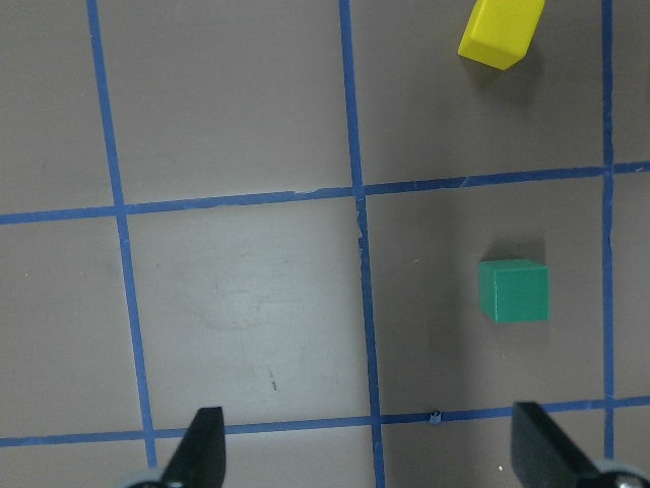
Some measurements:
Please report the distance between the fingertips and the block at 500,31. In centimetres, please. Format: JSON
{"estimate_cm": 35.8}
What's the sideways correction so the jaws line up with the green cube at 513,285? In centimetres, please. Format: JSON Positive means left.
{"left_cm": -15.0}
Along the tool's pointing axis, how far past the tip is the green cube at 513,285? In centimetres, please. Format: JSON
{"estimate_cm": 26.0}
